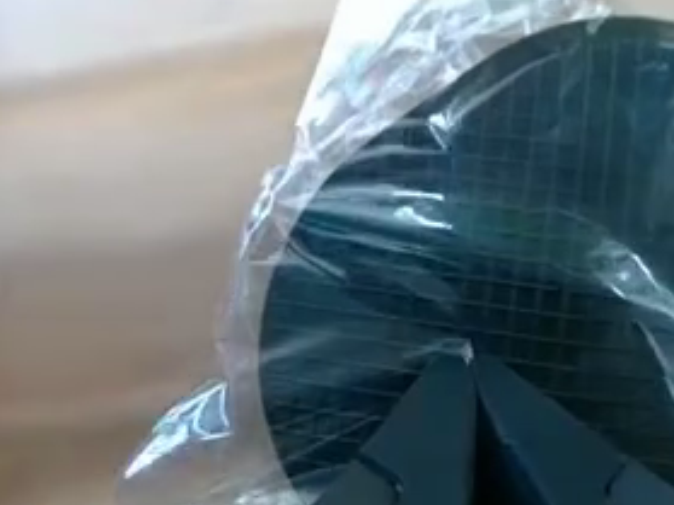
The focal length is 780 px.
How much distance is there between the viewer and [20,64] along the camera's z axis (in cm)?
12.9

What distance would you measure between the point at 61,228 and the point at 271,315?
0.125 feet

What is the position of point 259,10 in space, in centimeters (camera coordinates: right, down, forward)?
(-1.2, -3.8, 12.4)

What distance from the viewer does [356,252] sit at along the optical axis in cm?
10.9

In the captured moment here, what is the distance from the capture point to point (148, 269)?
0.393ft

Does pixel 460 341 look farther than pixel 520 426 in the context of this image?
Yes

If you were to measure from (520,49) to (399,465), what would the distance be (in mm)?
66

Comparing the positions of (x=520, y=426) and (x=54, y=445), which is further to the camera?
(x=54, y=445)

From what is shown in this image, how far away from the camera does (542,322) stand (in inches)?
4.09

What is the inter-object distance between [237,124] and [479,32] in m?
0.039

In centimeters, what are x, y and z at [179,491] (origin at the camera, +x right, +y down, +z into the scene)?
(-2.1, 3.3, 10.9)

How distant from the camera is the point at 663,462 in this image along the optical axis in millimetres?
98

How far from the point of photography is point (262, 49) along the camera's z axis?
123 mm

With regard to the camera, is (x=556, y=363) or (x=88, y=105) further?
(x=88, y=105)

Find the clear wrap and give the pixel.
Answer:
(409, 339)

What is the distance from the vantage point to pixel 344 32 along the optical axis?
11.8cm

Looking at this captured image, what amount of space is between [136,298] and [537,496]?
72 mm

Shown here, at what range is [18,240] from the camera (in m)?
0.124

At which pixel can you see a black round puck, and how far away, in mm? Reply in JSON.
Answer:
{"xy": [626, 230], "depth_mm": 104}
